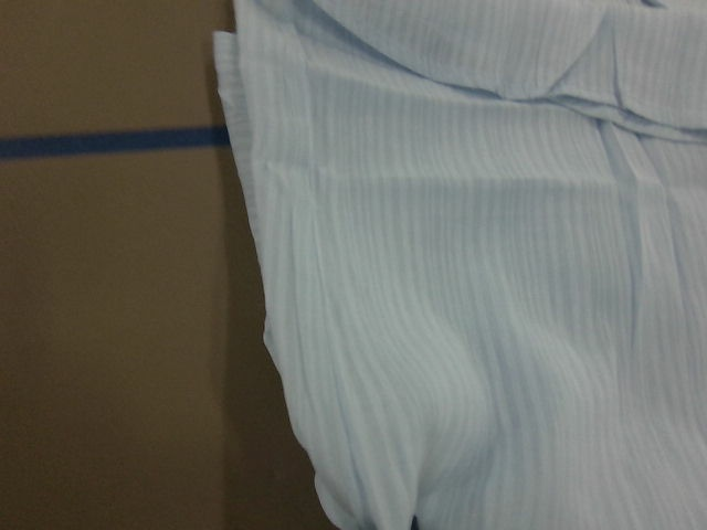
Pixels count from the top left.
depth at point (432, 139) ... 22.5 centimetres
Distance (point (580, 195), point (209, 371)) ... 17.3 centimetres
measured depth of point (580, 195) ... 22.7 centimetres
